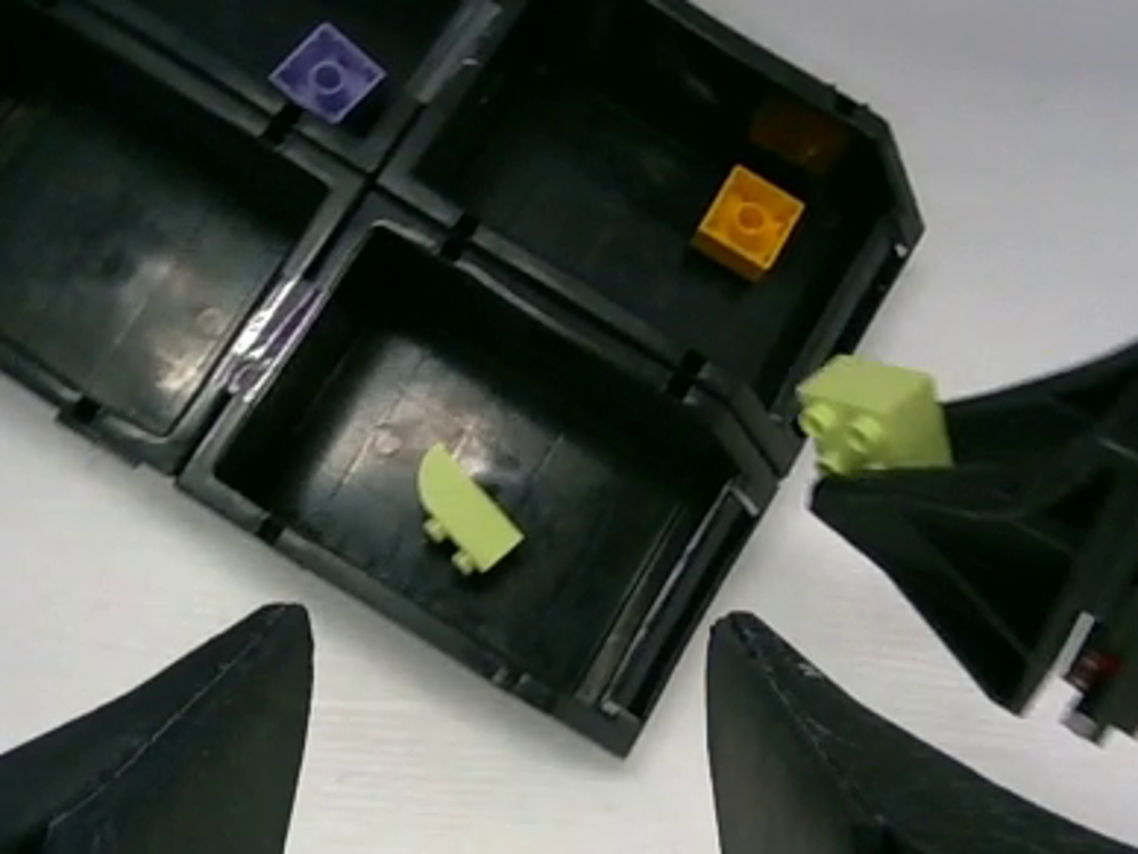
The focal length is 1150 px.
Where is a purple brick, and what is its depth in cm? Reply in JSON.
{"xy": [329, 74], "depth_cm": 44.8}
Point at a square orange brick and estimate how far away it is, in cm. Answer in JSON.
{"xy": [752, 218], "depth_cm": 45.8}
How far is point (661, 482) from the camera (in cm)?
45.6
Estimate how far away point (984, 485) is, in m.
0.246
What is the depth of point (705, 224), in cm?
44.9
